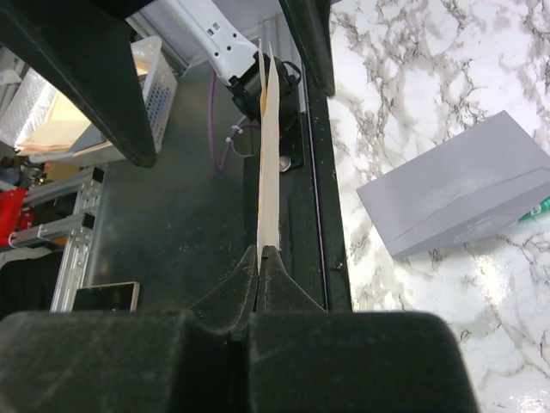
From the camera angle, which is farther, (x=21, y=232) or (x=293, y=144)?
(x=21, y=232)

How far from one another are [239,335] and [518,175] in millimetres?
471

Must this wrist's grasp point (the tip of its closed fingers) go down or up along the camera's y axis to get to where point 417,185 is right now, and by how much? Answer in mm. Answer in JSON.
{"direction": "up", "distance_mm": 51}

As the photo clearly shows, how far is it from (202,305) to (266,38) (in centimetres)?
73.9

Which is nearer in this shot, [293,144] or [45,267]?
[293,144]

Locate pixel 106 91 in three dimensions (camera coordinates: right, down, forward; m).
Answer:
(-0.072, -0.049, 0.141)

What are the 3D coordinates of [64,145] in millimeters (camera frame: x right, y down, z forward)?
(-440, -129, 689)

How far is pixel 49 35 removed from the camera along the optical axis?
0.402ft

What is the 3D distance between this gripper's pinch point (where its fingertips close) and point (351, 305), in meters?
0.327

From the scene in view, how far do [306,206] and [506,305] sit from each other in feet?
0.925

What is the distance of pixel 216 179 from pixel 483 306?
1.491ft

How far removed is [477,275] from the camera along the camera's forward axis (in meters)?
0.389

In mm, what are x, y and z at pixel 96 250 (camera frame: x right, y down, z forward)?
(-378, 89, 701)

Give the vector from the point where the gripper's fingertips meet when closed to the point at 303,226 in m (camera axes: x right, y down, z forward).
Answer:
(0.046, 0.008, 0.362)

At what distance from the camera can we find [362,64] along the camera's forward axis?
577mm

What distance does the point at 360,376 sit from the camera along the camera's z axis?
3.0cm

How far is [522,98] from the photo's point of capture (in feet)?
1.444

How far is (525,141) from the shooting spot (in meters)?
0.419

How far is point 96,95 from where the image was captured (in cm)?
13.5

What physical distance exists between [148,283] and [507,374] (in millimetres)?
538

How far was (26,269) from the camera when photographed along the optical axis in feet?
2.988

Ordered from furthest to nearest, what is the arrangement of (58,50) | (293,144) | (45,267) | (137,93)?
1. (45,267)
2. (293,144)
3. (137,93)
4. (58,50)

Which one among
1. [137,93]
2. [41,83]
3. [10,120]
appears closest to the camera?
[137,93]

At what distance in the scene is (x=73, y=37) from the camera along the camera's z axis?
0.132 meters

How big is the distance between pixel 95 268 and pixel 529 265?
0.724m

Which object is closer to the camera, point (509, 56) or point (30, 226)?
point (509, 56)

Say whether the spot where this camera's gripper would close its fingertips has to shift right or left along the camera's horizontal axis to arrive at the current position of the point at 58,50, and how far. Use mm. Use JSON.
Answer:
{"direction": "left", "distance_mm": 76}
